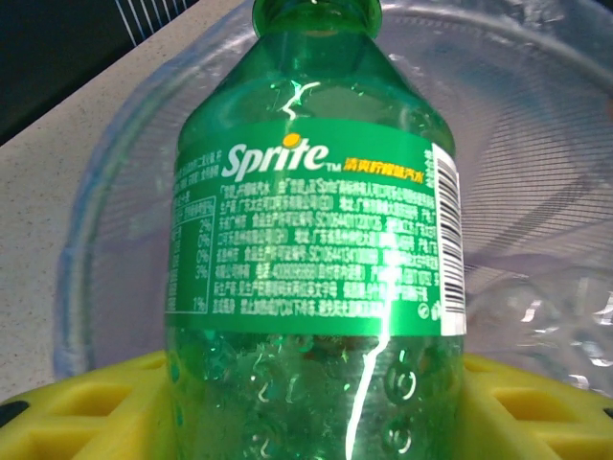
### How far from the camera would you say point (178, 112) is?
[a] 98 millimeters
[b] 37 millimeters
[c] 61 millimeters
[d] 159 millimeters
[d] 159 millimeters

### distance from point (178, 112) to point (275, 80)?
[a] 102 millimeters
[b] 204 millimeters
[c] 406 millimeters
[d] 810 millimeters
[a] 102 millimeters

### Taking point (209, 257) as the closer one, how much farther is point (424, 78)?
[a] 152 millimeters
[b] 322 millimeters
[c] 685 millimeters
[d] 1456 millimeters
[a] 152 millimeters

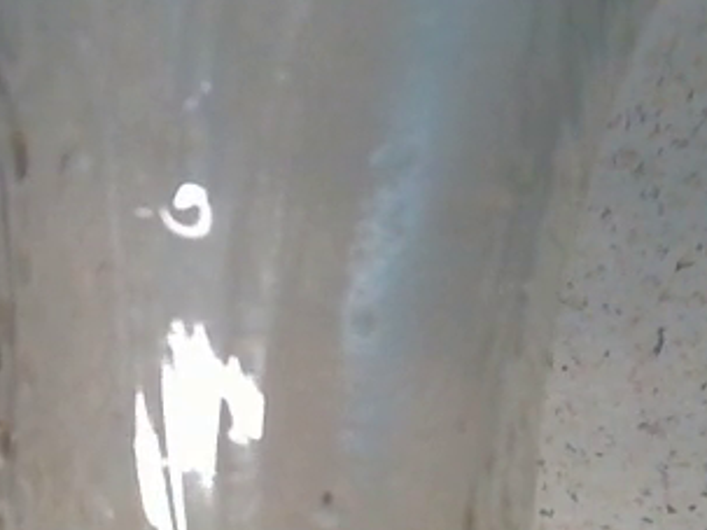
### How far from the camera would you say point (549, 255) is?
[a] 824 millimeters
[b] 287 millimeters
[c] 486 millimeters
[b] 287 millimeters

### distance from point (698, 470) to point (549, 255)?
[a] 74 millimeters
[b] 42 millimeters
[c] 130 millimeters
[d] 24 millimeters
[a] 74 millimeters

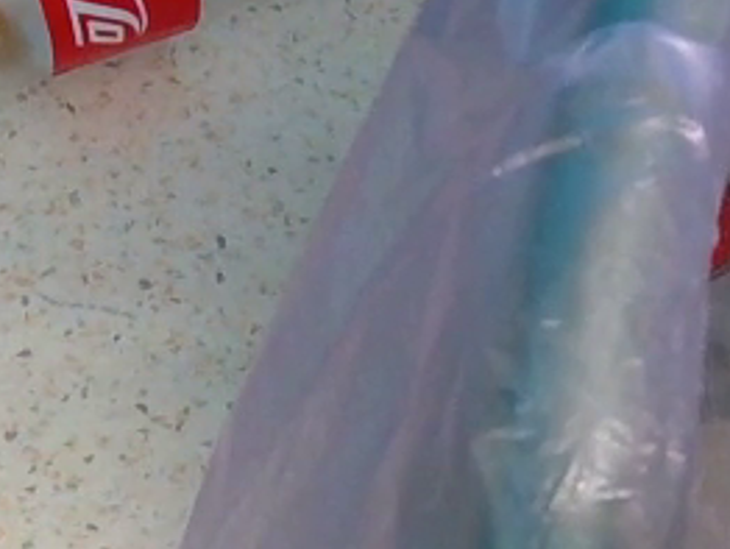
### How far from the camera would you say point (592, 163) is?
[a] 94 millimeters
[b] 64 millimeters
[b] 64 millimeters

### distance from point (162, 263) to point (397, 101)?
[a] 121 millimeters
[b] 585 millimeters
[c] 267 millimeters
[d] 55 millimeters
[c] 267 millimeters

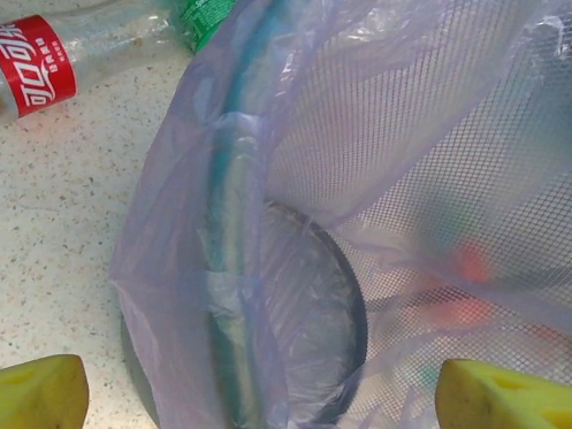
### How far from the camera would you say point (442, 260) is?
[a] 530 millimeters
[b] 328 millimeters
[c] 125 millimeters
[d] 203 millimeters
[b] 328 millimeters

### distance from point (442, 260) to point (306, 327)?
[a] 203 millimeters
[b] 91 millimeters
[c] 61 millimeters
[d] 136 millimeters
[d] 136 millimeters

